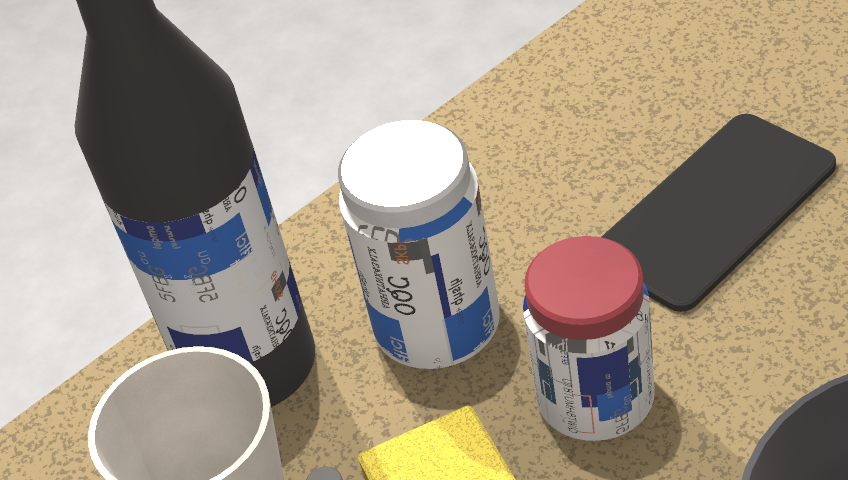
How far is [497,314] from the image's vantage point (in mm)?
802

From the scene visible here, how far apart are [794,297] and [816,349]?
0.120 feet

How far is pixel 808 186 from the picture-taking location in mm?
838

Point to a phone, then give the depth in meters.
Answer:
(719,207), 0.837 meters

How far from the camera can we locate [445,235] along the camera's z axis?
72.3cm

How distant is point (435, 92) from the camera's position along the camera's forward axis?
2000 millimetres

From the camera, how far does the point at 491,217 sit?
869mm

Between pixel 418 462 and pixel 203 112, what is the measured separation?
0.201 m

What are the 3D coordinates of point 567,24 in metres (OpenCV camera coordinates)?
(0.094, -0.142, 0.979)

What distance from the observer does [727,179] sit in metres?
0.851

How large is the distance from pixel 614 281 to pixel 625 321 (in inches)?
0.77

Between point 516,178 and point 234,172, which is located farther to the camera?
point 516,178

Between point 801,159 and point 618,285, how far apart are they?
214mm

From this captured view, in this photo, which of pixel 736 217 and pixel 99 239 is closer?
pixel 736 217

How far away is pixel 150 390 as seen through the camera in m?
0.691

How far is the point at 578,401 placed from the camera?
72.3cm

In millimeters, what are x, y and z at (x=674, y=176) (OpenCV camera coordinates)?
(144, -37, 859)

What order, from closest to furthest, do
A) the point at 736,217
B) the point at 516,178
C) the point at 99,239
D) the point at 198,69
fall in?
the point at 198,69
the point at 736,217
the point at 516,178
the point at 99,239
